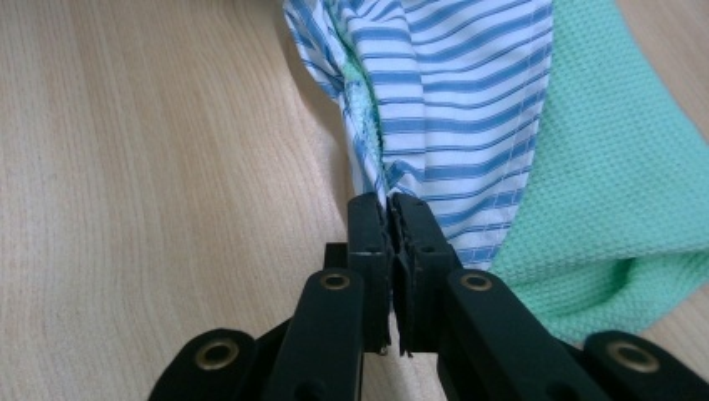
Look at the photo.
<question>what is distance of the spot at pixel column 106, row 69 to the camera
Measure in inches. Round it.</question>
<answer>5</answer>
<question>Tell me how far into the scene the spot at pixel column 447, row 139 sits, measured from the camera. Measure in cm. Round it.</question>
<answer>11</answer>
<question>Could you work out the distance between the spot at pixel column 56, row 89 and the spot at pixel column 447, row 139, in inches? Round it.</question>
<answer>5</answer>
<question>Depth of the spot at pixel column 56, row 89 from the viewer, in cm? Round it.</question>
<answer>13</answer>
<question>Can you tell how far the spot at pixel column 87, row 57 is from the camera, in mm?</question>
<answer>134</answer>
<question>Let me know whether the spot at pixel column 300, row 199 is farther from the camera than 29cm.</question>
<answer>no</answer>
